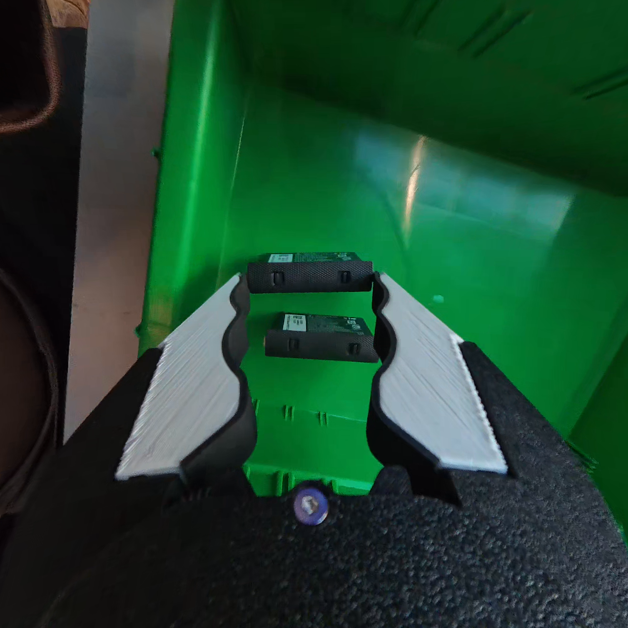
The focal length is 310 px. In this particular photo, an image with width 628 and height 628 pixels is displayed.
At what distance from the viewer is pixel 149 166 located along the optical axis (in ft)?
0.53

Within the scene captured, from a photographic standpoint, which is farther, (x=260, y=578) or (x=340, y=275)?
(x=340, y=275)

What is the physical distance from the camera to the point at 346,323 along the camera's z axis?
6.56 inches

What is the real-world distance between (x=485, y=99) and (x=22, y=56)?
0.17 m

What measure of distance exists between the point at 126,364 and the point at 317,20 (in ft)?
0.65

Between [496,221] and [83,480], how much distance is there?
206 millimetres

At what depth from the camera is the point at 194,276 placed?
0.14m

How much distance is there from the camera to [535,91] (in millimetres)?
116

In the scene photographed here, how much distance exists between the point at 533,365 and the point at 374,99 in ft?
0.62

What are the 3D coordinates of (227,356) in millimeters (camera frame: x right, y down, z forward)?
(-25, 12, 90)

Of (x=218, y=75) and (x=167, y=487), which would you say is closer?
(x=167, y=487)

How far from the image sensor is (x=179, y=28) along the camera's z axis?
102mm

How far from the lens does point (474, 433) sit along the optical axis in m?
0.07

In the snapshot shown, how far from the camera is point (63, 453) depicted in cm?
6.3

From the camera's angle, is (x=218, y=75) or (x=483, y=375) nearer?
(x=483, y=375)

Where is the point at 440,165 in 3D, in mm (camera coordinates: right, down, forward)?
(67, -80, 165)

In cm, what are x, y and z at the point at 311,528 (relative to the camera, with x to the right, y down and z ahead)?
(0.0, 3.6, 5.2)

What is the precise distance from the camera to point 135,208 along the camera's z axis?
166 mm

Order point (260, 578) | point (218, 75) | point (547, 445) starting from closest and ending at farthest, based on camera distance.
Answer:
point (260, 578), point (547, 445), point (218, 75)

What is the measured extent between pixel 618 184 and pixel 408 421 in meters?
0.20

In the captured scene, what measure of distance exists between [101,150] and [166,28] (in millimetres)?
65

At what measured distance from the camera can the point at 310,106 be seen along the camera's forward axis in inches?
6.02

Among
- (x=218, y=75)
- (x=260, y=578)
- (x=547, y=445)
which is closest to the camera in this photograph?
(x=260, y=578)
